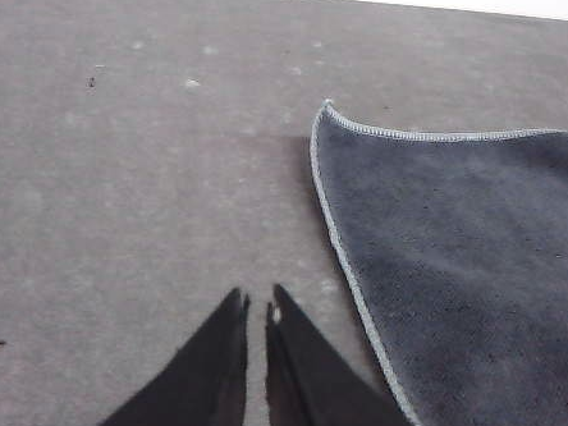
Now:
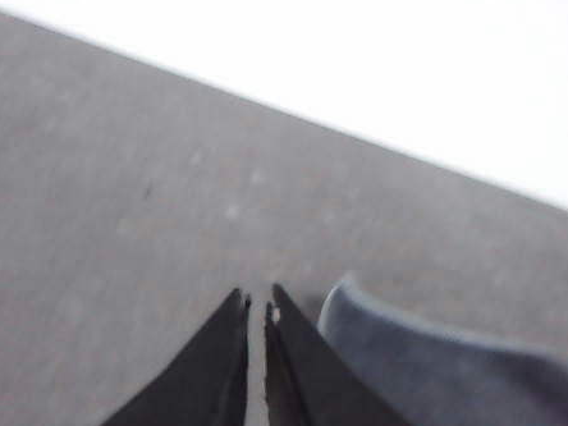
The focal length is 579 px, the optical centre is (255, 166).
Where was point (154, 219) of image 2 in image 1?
[105, 104]
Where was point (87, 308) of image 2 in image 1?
[48, 196]
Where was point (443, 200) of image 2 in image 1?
[413, 32]
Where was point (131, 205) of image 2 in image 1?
[75, 96]
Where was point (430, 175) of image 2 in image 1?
[394, 15]
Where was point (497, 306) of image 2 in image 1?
[495, 108]
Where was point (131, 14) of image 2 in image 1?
out of view
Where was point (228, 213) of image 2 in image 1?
[187, 84]
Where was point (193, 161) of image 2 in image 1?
[136, 47]
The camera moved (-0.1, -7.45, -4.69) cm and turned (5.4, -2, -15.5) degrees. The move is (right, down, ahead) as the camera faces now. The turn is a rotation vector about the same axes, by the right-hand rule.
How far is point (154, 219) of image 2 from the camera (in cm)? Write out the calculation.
In image 1: (105, 104)
Lens distortion: small
Without the rotation = (105, 104) rotated by (-5.4, 2, 15.5) degrees = (142, 124)
Parallax in y = 124 - 219 = -95 px
Pixels from centre = 124 - 166 = -42 px
Depth = (focal length * move down - pixels from centre * move ahead) / parallax = (579 * (-7.45) - (-42) * (-4.69)) / (-95) = (-4313.55 - 196.98) / (-95) = -4510.53 / (-95) = 47.5 cm
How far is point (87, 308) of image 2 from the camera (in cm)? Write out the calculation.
In image 1: (48, 196)
Lens distortion: small
Without the rotation = (48, 196) rotated by (-5.4, 2, 15.5) degrees = (62, 196)
Parallax in y = 196 - 308 = -112 px
Pixels from centre = 196 - 166 = 30 px
Depth = (focal length * move down - pixels from centre * move ahead) / parallax = (579 * (-7.45) - 30 * (-4.69)) / (-112) = (-4313.55 - (-140.7)) / (-112) = -4172.85 / (-112) = 37.3 cm
